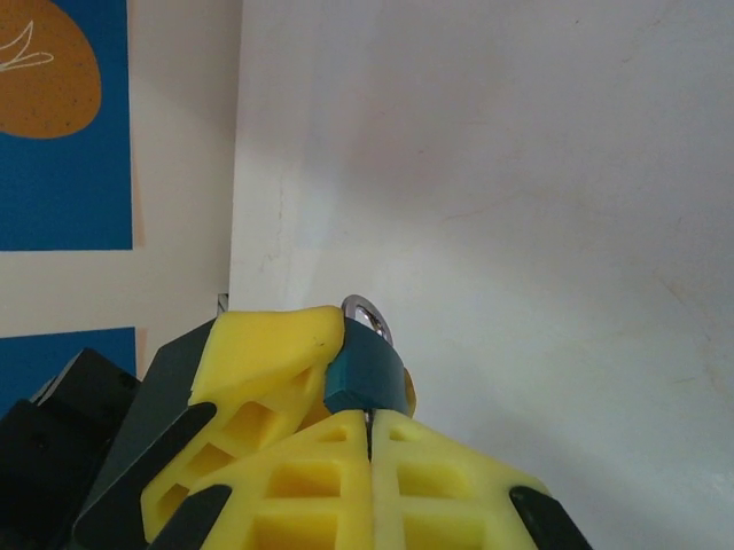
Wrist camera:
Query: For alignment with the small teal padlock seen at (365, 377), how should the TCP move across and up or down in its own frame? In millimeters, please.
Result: Shift it 1 mm left and 6 mm up.
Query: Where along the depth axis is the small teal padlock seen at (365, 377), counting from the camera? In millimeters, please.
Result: That's 102 mm.
